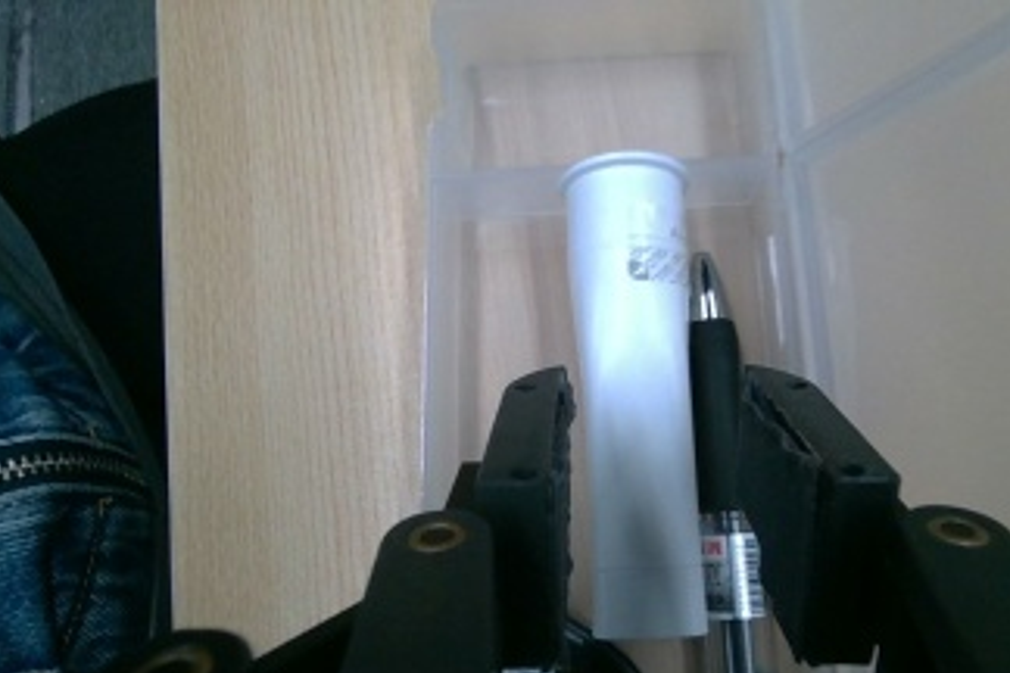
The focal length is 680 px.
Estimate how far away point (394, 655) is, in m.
0.054
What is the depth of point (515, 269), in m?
0.153
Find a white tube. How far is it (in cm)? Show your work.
Location: (625, 188)
Opposite edges: (622, 153), (645, 635)
Span in the image = sqrt((645 - 622)**2 + (635 - 153)**2) = 483 px
Real span ~ 8.9 cm
Depth = focal length * real span / span in the image = 680 * 8.9 / 483 = 12.5 cm
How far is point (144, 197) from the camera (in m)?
0.244
